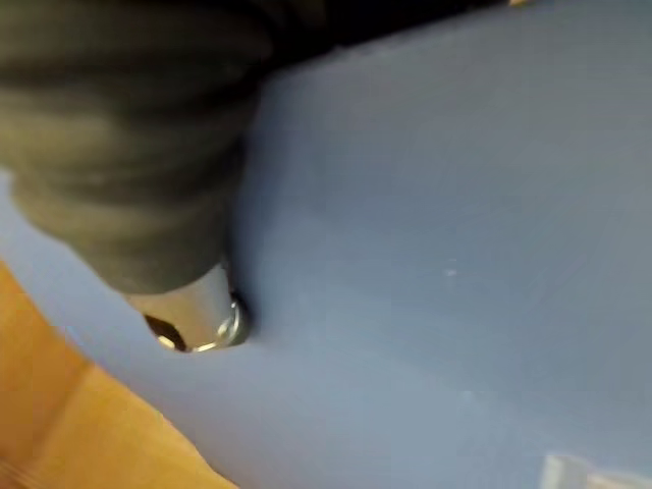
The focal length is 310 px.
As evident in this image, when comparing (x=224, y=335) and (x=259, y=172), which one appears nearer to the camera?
(x=259, y=172)

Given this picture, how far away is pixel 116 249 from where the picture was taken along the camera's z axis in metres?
0.082

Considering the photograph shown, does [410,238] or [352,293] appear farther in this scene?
[352,293]

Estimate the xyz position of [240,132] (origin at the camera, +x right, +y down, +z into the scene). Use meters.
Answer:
(-0.019, -0.031, 0.077)

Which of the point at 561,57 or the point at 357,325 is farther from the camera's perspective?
the point at 357,325

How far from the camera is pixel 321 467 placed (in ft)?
0.450

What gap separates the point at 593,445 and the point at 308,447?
106 mm

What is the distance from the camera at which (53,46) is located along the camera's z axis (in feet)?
0.160

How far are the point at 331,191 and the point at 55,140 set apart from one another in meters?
0.055

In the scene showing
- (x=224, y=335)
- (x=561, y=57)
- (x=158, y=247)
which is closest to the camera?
(x=561, y=57)

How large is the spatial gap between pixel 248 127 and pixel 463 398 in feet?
0.277

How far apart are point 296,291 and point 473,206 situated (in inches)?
2.59

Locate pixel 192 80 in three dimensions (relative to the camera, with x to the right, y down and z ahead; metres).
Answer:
(-0.024, -0.034, 0.060)

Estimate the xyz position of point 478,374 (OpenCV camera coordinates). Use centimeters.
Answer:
(3.7, 2.7, 7.0)

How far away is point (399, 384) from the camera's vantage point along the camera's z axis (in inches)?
3.34

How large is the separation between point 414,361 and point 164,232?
0.072 meters

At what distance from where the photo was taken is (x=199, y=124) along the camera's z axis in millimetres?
66

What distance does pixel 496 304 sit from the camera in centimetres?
6.1

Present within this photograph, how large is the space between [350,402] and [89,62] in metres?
0.108

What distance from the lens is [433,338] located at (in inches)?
2.87

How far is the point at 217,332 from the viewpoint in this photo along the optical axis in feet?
0.372

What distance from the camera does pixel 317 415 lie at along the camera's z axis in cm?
12.6

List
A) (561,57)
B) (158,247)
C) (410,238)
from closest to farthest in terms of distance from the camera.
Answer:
1. (561,57)
2. (410,238)
3. (158,247)
